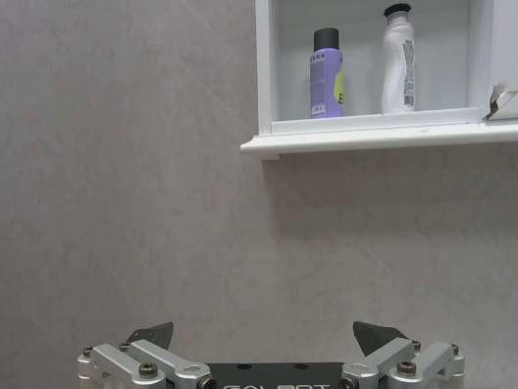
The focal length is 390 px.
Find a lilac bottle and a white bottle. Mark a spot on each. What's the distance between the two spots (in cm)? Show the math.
Lilac bottle: at (328, 74), depth ~ 44.6 cm
White bottle: at (398, 61), depth ~ 43.2 cm
Offset in the image plane ~ 7.7 cm
Depth offset = 44.6 - 43.2 = 1.4 cm
Distance = sqrt(offset in the image plane**2 + depth offset**2) = sqrt(7.7**2 + 1.4**2) = 7.8 cm
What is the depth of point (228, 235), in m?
0.604
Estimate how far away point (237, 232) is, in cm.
62.2
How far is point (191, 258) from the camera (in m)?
0.626
